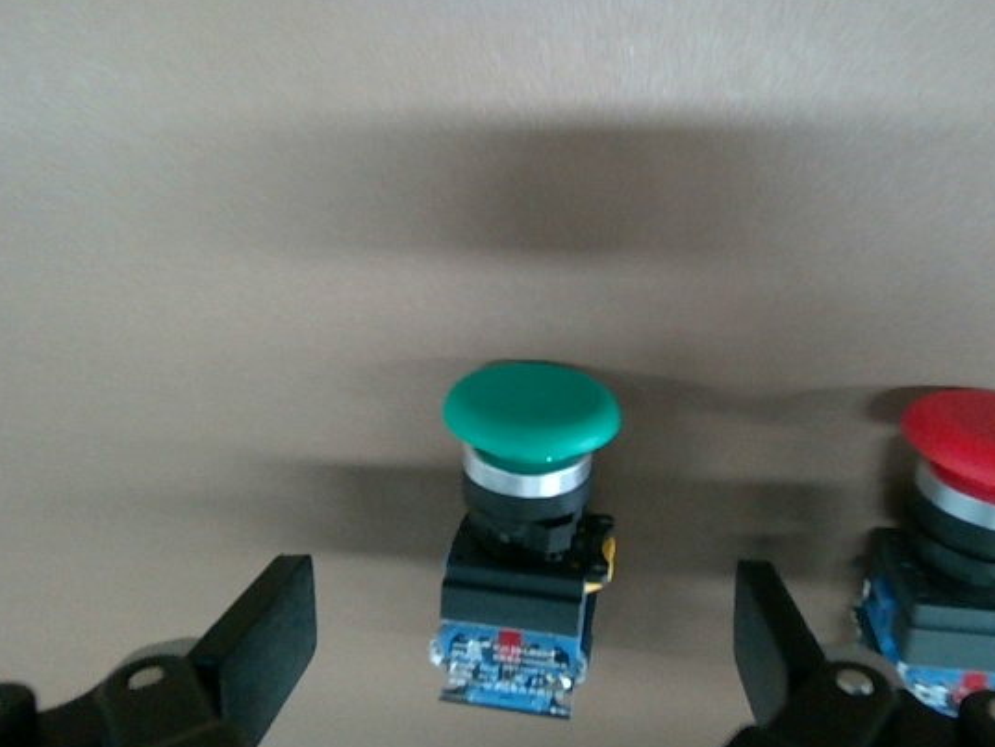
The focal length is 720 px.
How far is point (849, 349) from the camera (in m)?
0.168
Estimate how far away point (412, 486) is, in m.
0.190
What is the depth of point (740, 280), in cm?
16.7
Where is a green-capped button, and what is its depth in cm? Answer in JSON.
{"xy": [530, 416], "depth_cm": 15.5}
